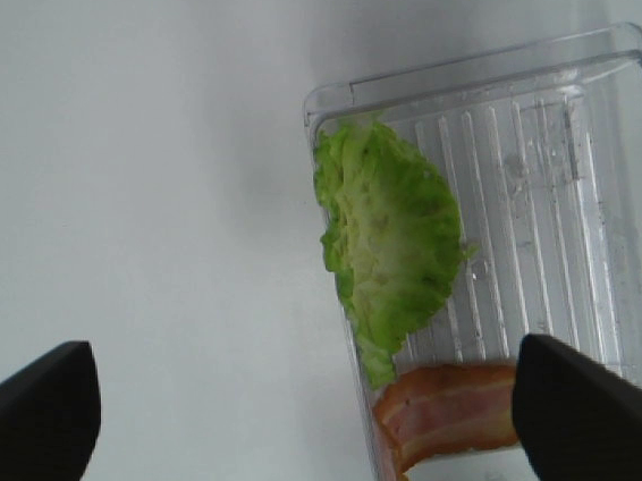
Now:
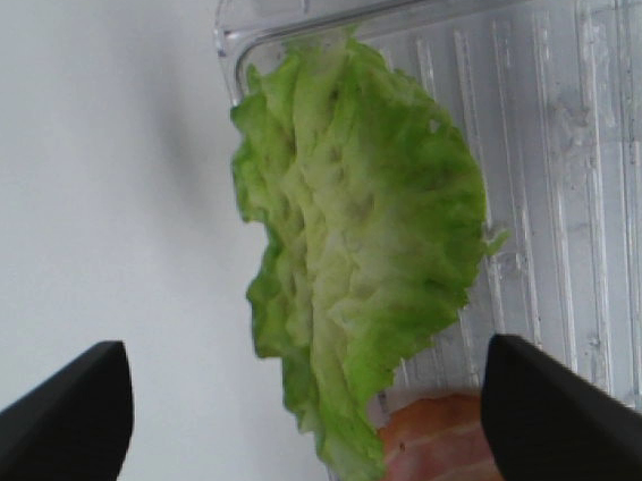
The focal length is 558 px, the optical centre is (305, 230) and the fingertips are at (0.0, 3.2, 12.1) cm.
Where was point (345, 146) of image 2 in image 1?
[371, 183]
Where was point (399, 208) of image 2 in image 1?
[404, 226]
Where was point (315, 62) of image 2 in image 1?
[355, 133]
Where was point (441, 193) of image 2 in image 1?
[431, 217]
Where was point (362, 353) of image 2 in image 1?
[380, 323]
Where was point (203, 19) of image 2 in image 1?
[297, 106]
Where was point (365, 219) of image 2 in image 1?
[383, 231]
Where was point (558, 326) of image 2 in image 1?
[515, 313]
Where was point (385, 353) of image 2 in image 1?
[395, 327]
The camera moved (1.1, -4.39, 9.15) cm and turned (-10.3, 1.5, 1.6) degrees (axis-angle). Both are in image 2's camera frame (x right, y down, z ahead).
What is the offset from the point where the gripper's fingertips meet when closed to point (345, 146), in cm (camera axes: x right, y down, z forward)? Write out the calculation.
In image 1: (371, 183)
Lens distortion: small
With the camera's turn undone = (371, 183) rotated by (10.3, -1.5, -1.6) degrees = (355, 78)
Parallax in y = 78 - 146 = -68 px
Pixels from centre = 78 - 230 = -152 px
Depth = (focal length × move down - pixels from centre × move ahead) / parallax = (558 × (-4.39) - (-152) × 9.15) / (-68) = (-2449.62 - (-1390.8)) / (-68) = -1058.82 / (-68) = 15.6 cm
Right of the camera = (x - centre x) × depth / focal length = (345 - 305) × 15.6 / 558 = 1.1 cm
Down from the camera = (y - centre y) × depth / focal length = (146 - 230) × 15.6 / 558 = -2.3 cm
From the fingertips = (right, down, depth) - fingertips = (1.1, -2.3, 15.6) - (0.0, 3.2, 12.1) = (1.1, -5.5, 3.5) cm
Is that point where the fingertips would close? no
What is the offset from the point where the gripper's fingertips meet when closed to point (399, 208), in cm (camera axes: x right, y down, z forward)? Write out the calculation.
In image 1: (404, 226)
Lens distortion: small
With the camera's turn undone = (404, 226) rotated by (10.3, -1.5, -1.6) degrees = (389, 122)
Parallax in y = 122 - 208 = -86 px
Pixels from centre = 122 - 230 = -108 px
Depth = (focal length × move down - pixels from centre × move ahead) / parallax = (558 × (-4.39) - (-108) × 9.15) / (-86) = (-2449.62 - (-988.2)) / (-86) = -1461.42 / (-86) = 17.0 cm
Right of the camera = (x - centre x) × depth / focal length = (399 - 305) × 17.0 / 558 = 2.9 cm
Down from the camera = (y - centre y) × depth / focal length = (208 - 230) × 17.0 / 558 = -0.7 cm
From the fingertips = (right, down, depth) - fingertips = (2.9, -0.7, 17.0) - (0.0, 3.2, 12.1) = (2.9, -3.9, 4.9) cm
Is that point where the fingertips would close? no
